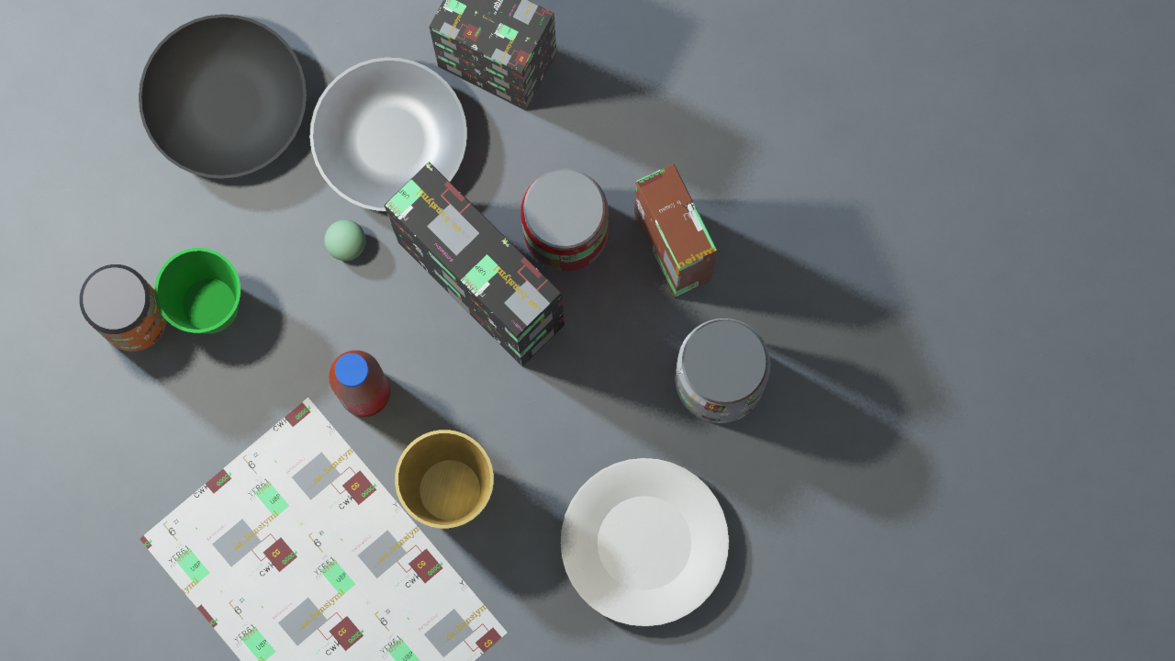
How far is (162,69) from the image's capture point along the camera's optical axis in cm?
299.6

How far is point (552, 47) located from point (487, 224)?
0.818 ft

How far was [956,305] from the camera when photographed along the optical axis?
9.780ft

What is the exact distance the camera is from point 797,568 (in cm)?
294.4

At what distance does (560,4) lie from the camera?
3.03 metres

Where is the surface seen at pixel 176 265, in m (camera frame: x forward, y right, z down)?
(2.918, -0.389, -0.061)

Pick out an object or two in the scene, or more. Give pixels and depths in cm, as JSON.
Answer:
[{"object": "box", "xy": [475, 263], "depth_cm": 278.9}]

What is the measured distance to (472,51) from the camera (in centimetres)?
287.0

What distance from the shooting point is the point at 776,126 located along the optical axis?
300.8cm

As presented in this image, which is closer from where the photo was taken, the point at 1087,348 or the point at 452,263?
the point at 452,263

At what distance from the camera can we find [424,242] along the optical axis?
2792 millimetres

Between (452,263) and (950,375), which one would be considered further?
(950,375)

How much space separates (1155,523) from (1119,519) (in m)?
0.03

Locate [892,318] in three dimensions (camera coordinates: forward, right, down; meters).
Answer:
(2.979, 0.295, -0.012)

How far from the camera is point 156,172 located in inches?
118.27

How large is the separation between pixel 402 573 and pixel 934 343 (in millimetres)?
558

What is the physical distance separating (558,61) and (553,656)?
22.85 inches
